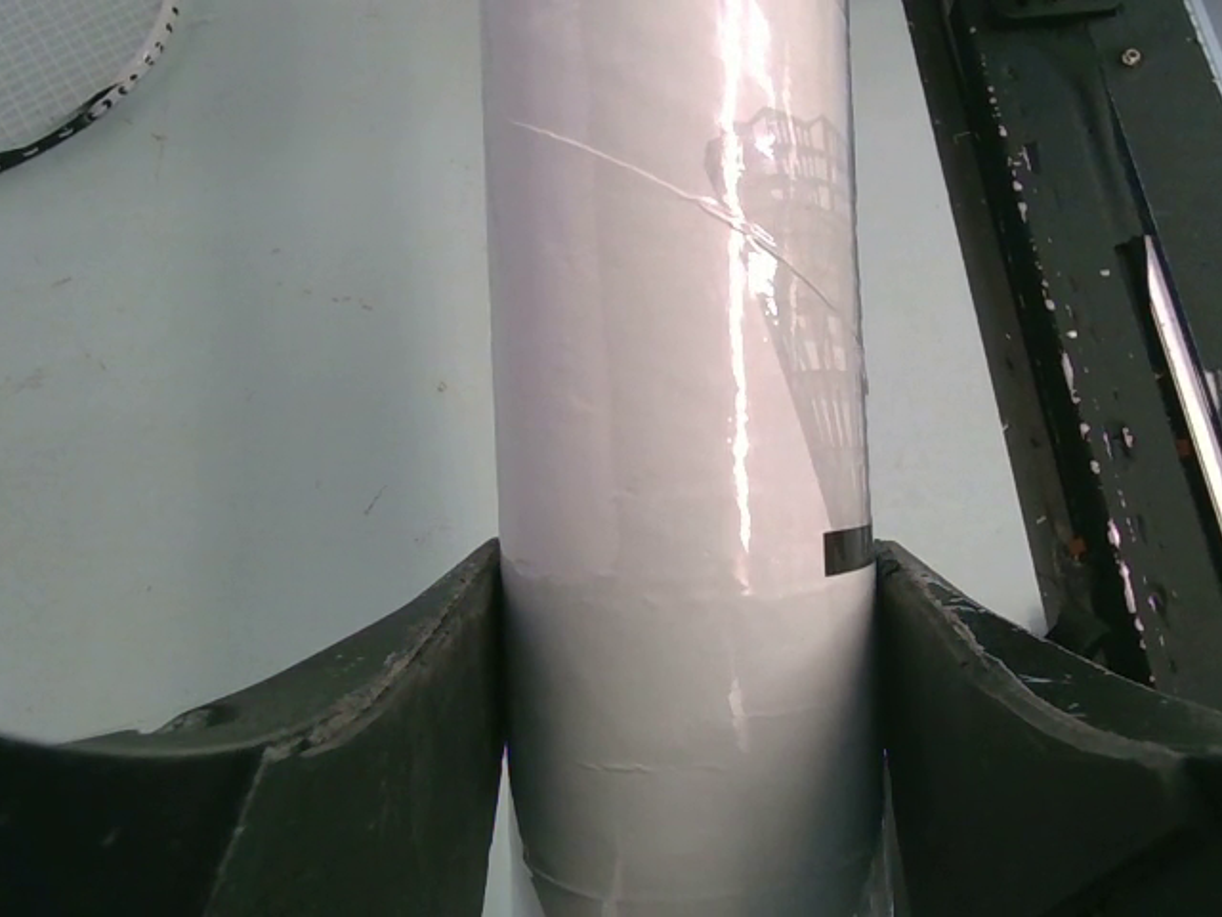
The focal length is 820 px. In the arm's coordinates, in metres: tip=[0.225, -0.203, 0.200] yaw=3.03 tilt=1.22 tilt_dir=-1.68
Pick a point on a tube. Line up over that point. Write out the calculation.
Tube: at (688, 574)
Going straight down, the gripper lands at: (698, 559)
Offset right in the picture ≈ 0.000 m
Offset up in the picture ≈ -0.012 m
Picture right, in the arm's axes = (cos(yaw), sin(yaw)) = (cos(3.03), sin(3.03)) = (-0.994, 0.111)
Picture up, in the arm's axes = (-sin(yaw), cos(yaw)) = (-0.111, -0.994)
Move = offset right × picture right + offset up × picture up = 0.000 × (-0.994, 0.111) + (-0.012) × (-0.111, -0.994) = (0.001, 0.012) m
New position = tip + move = (0.225, -0.203) + (0.001, 0.012) = (0.226, -0.191) m
Distance to move = √(0.001² + 0.012²) = 0.012 m
Already lined up (within 0.02 m)? 0.012 < 0.02, so yes
